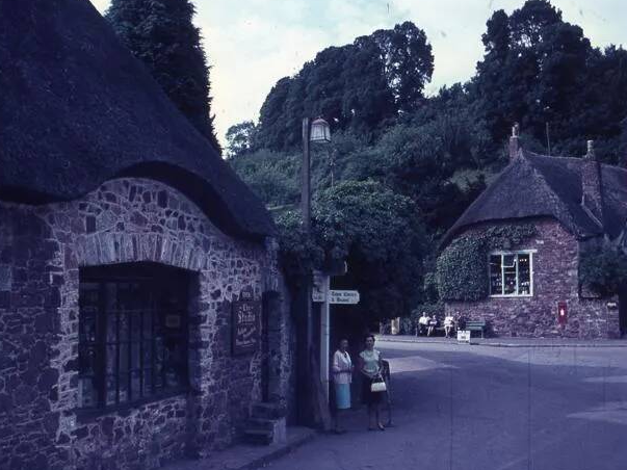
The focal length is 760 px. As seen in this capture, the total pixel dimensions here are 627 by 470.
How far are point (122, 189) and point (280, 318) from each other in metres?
4.33

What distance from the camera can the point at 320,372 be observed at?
43.4ft

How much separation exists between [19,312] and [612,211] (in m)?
30.5

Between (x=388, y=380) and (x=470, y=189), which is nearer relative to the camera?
(x=388, y=380)

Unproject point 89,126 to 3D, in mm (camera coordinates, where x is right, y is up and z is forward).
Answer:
(-2436, 1185, 8277)

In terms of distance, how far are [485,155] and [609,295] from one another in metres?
23.9

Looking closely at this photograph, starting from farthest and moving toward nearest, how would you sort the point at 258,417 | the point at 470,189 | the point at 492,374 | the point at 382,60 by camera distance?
1. the point at 382,60
2. the point at 470,189
3. the point at 492,374
4. the point at 258,417

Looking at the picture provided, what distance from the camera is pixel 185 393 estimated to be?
10.3 meters

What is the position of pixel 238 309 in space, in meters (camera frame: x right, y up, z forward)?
(-1.10, -1.09, 11.21)

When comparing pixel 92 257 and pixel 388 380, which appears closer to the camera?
pixel 92 257

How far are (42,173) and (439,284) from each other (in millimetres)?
27717

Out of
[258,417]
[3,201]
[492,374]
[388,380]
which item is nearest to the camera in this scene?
[3,201]

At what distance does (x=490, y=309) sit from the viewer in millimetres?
32330

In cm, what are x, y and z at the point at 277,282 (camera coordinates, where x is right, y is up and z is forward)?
(-59, -77, 1245)

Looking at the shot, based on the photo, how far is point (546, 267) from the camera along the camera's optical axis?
30.8 meters

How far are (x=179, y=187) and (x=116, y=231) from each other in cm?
143

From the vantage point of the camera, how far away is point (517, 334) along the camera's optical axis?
3158 cm

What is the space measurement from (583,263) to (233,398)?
21892mm

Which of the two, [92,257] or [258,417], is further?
[258,417]

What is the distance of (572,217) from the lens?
30322 mm

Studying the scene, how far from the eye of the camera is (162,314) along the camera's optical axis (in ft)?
33.8

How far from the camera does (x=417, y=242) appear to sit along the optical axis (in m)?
16.2

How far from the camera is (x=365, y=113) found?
58227mm
